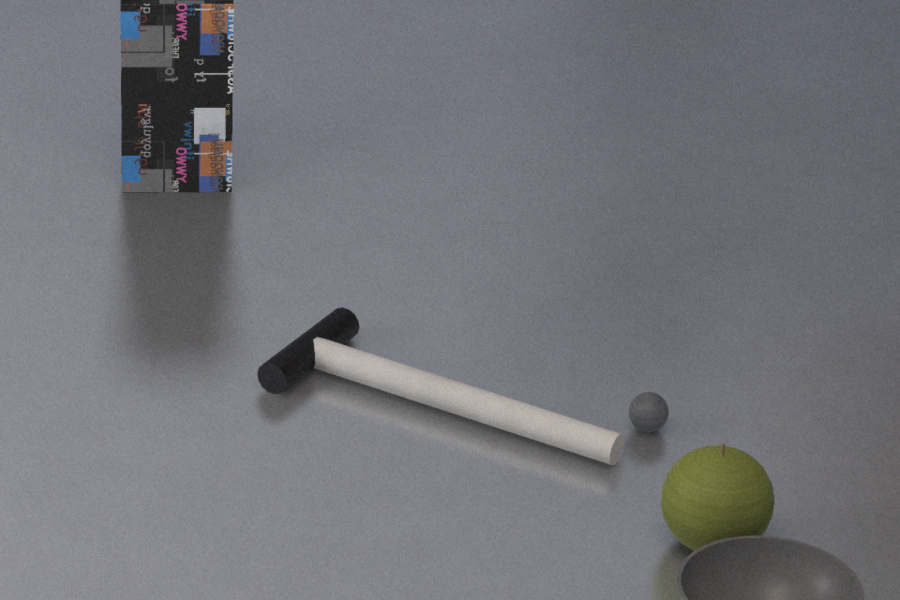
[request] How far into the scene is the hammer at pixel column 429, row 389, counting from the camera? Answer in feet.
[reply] The camera sees the hammer at pixel column 429, row 389 at a depth of 7.7 feet.
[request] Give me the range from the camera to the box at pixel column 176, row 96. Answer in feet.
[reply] The estimated depth of the box at pixel column 176, row 96 from the camera is 8.6 feet.
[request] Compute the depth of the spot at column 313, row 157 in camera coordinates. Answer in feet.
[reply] The range from the camera to the spot at column 313, row 157 is 9.0 feet.
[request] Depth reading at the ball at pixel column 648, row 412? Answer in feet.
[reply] The camera is separated from the ball at pixel column 648, row 412 by 7.6 feet.
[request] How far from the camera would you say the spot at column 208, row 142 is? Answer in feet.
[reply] From the lens, the spot at column 208, row 142 is about 8.7 feet away.
